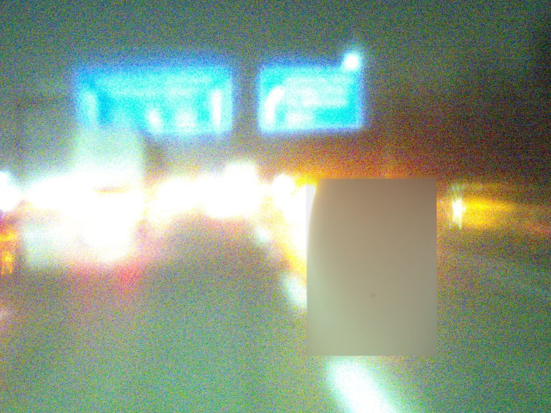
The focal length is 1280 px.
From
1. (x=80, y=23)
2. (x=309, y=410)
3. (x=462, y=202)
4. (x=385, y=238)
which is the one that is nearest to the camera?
(x=309, y=410)

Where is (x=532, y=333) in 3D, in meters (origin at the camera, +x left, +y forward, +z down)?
(-2.79, 13.94, 1.37)

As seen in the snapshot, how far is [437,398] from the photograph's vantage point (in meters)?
9.83

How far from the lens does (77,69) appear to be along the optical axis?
76.9 meters

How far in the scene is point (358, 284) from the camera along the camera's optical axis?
77.6 metres

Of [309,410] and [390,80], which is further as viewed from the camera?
[390,80]

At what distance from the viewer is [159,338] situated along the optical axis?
530 inches

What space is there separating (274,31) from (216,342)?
65.4 meters

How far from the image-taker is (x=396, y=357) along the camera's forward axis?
12.0 m

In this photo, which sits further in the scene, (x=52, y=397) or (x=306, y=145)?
(x=306, y=145)

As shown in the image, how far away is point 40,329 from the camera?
46.3ft

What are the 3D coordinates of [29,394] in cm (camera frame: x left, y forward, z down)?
(187, 974, 142)

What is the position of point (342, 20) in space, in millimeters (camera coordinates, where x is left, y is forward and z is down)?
(-4003, 77101, -11129)

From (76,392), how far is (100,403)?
0.63m

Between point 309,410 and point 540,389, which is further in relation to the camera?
point 540,389

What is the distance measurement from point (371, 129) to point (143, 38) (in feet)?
48.4

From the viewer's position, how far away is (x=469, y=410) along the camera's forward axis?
9.10m

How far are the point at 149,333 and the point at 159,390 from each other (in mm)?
3645

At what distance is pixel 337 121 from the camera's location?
3049 inches

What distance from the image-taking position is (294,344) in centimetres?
1289

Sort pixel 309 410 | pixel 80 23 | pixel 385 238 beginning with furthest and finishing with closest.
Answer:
pixel 80 23 → pixel 385 238 → pixel 309 410

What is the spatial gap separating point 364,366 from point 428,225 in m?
19.9

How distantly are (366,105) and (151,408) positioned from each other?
6906 centimetres
